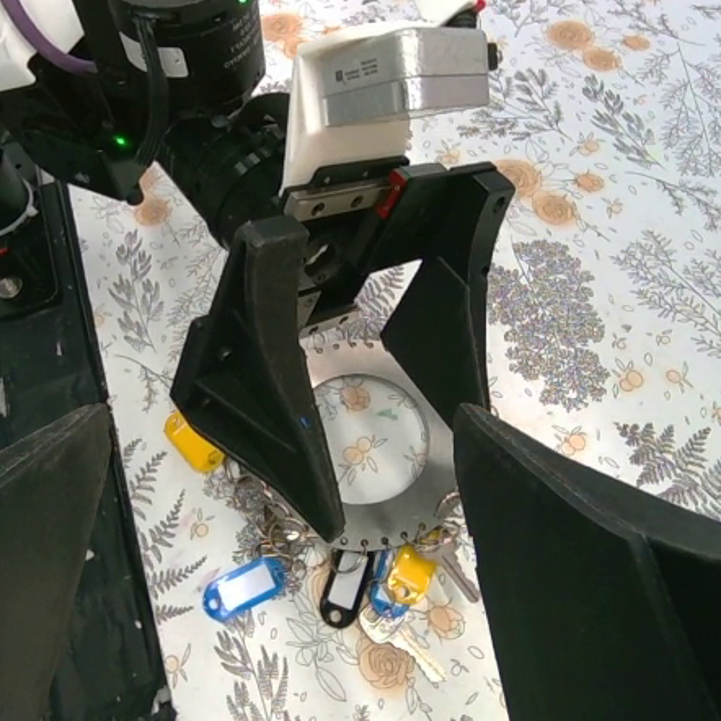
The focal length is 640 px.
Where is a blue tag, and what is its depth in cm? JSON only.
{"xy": [260, 581], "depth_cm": 36.2}
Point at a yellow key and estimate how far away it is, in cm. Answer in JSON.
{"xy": [194, 455], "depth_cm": 40.1}
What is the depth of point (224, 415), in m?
0.258
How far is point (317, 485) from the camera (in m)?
0.232
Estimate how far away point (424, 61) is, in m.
0.184
